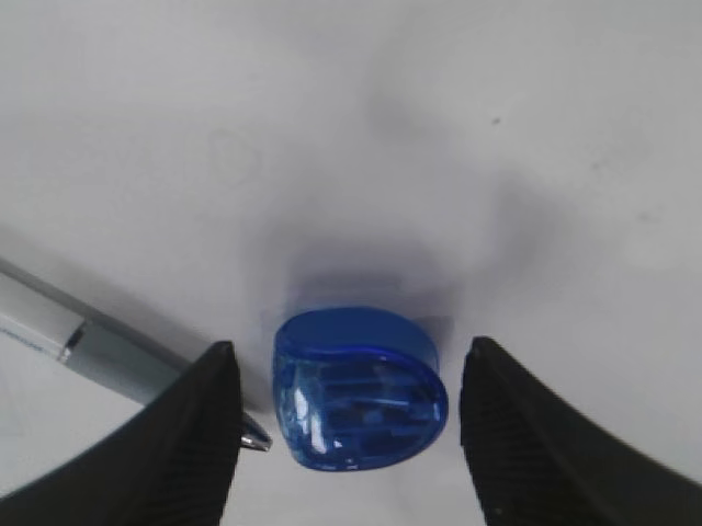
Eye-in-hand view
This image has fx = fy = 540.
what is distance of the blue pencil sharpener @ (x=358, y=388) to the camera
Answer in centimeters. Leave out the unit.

12.1

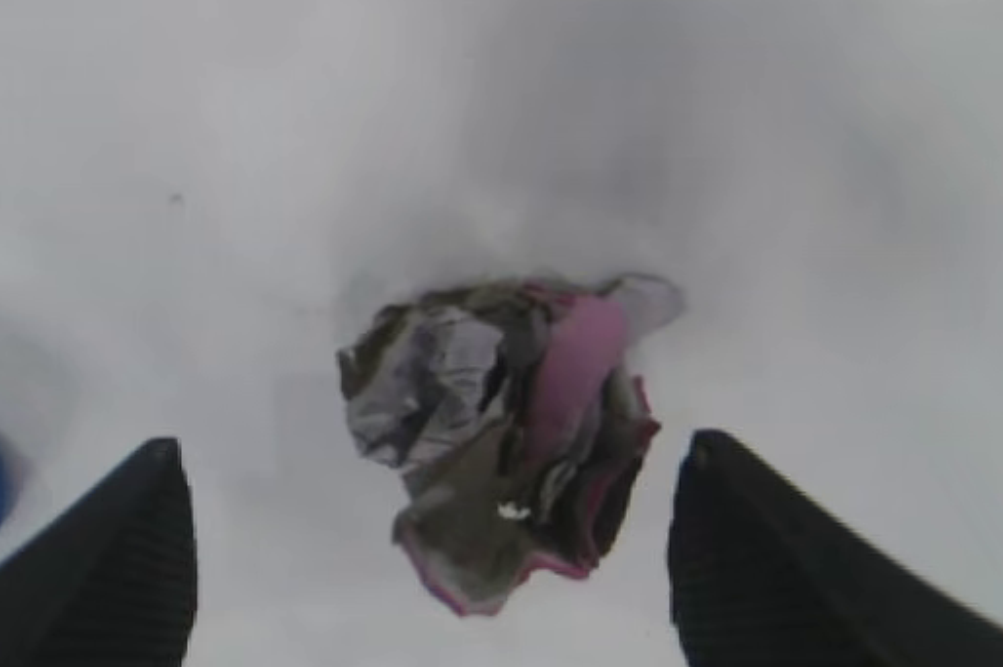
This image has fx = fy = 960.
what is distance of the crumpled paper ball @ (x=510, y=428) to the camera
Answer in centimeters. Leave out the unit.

11.7

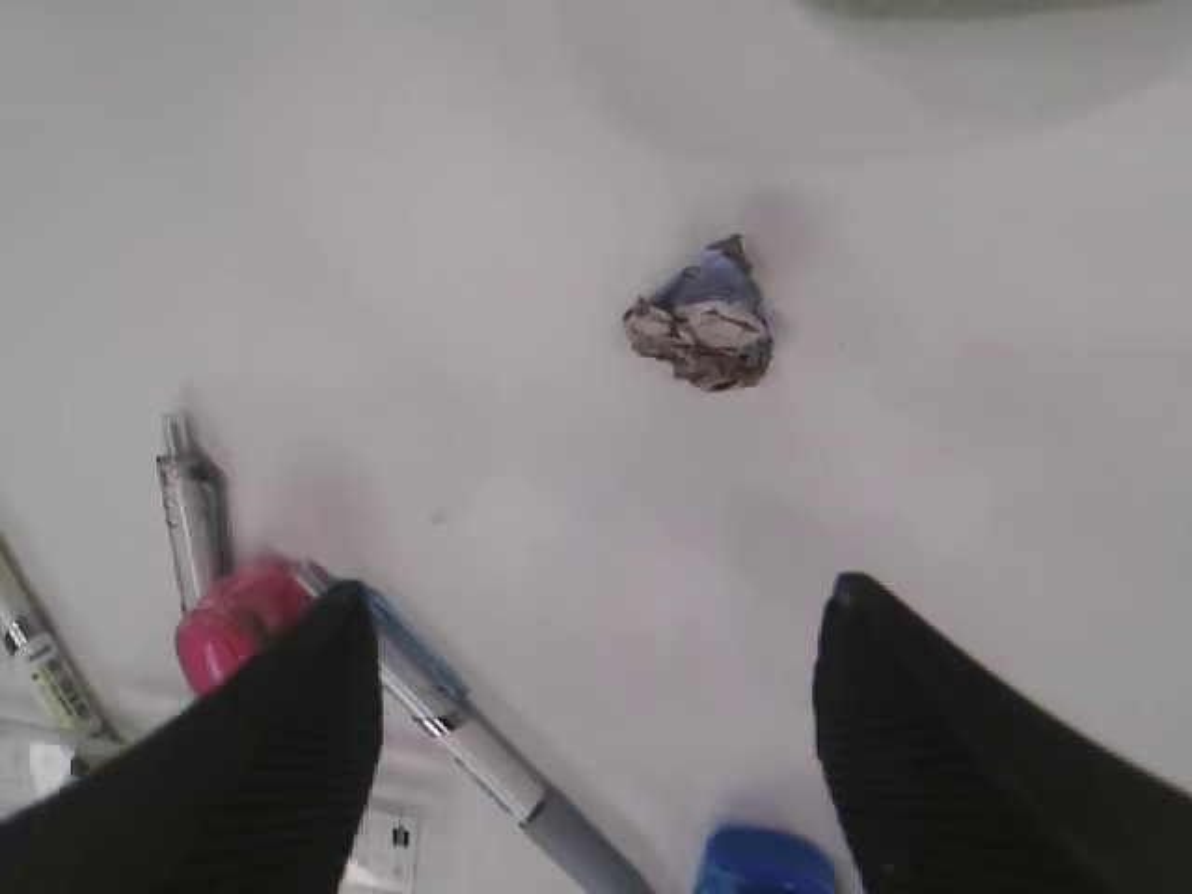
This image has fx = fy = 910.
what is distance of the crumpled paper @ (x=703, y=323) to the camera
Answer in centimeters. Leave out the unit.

21.6

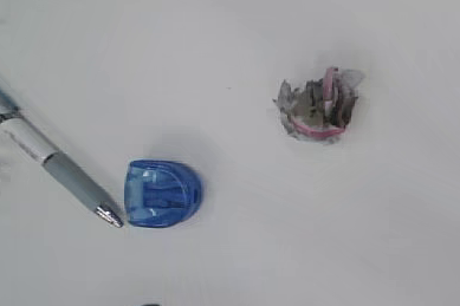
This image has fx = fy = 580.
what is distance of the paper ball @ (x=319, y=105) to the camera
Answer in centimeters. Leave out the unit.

28.5

